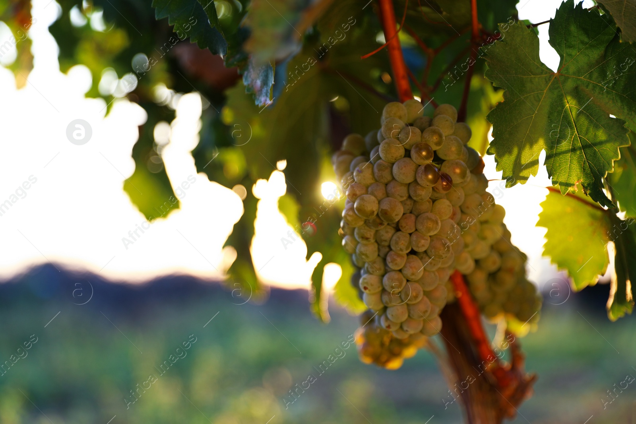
Please check if the bunch of grapes at pixel [414, 223]'s width goes beyond 7 centimetres.
Answer:
yep
Which lies at a shorter distance from the camera: the large green leaf at pixel [576, 236] or the bunch of grapes at pixel [414, 223]?
Answer:
the bunch of grapes
how long is the bunch of grapes at pixel [414, 223]
I need it in cm. Say it as you would aloud.
Answer:
fifteen centimetres
